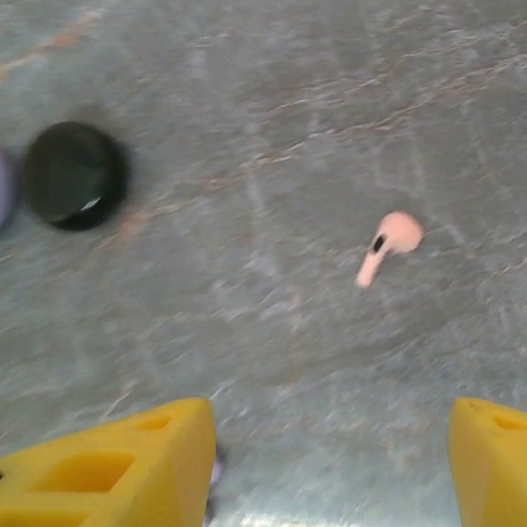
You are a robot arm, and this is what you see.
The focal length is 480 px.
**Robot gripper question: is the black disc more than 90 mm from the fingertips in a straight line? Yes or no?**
Yes

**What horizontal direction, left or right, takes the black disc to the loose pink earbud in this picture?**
right

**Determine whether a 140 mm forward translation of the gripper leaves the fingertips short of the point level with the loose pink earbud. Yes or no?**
No

